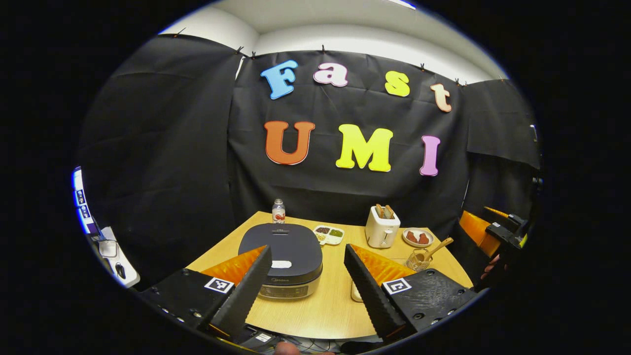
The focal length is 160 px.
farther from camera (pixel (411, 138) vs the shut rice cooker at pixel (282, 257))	pixel (411, 138)
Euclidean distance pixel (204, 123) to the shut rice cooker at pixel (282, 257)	92cm
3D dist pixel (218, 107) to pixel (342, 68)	87cm
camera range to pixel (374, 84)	80cm
